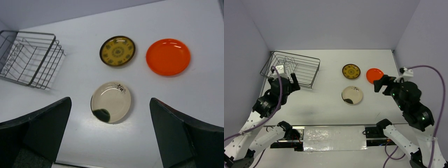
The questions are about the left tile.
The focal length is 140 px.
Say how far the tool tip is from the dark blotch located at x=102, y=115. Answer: I estimate 0.363 m.
